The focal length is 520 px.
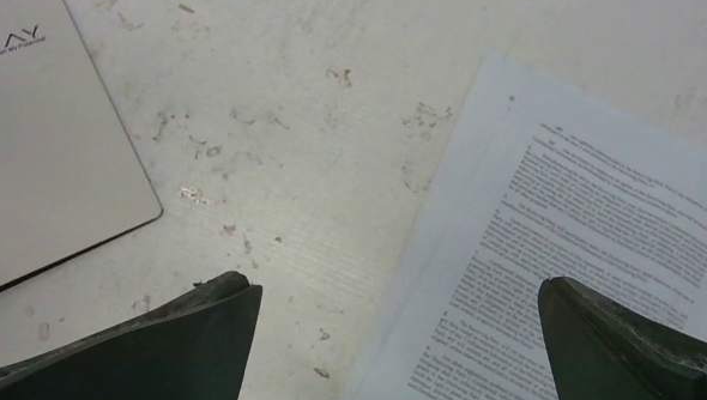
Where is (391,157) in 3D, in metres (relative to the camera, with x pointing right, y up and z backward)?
(0.028, 0.030, -0.374)

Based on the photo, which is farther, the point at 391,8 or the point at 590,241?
the point at 391,8

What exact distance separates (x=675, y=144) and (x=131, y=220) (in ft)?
1.32

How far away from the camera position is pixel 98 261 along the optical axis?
1.153 feet

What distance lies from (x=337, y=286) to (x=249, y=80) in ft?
0.53

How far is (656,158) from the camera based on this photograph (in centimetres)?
37.9

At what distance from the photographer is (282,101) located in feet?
1.25

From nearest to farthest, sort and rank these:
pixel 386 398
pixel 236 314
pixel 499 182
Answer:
pixel 236 314, pixel 386 398, pixel 499 182

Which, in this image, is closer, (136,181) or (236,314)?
(236,314)

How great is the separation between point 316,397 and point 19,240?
0.705 ft

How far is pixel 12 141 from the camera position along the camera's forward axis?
0.37 m

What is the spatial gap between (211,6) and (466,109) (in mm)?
203

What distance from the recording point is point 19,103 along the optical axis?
374mm

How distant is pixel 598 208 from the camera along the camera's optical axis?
0.37 m

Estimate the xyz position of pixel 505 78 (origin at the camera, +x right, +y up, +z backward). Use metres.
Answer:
(0.116, 0.093, -0.390)

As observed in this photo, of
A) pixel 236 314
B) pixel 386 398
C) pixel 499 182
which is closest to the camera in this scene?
pixel 236 314

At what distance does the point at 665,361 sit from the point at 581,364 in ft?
0.11

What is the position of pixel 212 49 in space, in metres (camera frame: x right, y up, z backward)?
(-0.100, 0.108, -0.390)

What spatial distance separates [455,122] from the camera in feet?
1.25

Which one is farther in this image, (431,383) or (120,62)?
(120,62)

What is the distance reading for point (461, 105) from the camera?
386 millimetres

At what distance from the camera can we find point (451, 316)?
0.35 m

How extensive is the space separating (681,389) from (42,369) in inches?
3.66
